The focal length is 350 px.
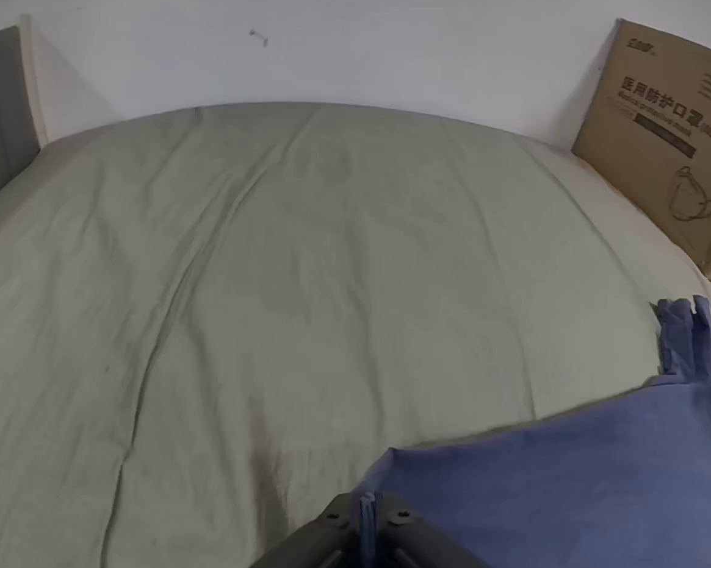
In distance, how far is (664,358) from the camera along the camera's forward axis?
262 millimetres

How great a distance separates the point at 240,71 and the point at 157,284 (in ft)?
2.259

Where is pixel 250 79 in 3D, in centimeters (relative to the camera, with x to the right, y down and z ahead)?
(-24.4, -49.6, 72.6)

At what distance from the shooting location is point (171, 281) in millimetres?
257

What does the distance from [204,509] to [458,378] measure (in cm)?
17.3

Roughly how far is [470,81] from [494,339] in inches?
32.14

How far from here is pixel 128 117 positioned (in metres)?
0.701

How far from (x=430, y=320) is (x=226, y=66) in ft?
2.573

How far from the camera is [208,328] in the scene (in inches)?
8.89

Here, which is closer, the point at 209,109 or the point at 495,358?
the point at 495,358

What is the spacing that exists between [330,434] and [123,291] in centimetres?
20.5

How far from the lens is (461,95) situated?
81.5 cm

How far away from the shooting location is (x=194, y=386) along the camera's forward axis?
190 millimetres

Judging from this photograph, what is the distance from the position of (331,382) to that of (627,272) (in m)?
0.430

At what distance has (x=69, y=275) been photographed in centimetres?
25.7

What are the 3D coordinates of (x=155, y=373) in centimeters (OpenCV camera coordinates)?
(-12.9, 5.2, 19.3)

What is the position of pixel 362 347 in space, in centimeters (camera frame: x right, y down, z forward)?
(0.4, 4.2, 22.7)

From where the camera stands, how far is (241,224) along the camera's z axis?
1.069ft

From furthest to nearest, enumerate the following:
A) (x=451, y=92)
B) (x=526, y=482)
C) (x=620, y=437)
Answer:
(x=451, y=92)
(x=620, y=437)
(x=526, y=482)

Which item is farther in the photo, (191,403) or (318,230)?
(318,230)

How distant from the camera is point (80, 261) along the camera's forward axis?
10.69 inches

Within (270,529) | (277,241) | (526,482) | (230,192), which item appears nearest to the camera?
(270,529)

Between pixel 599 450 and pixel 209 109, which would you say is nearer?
pixel 599 450
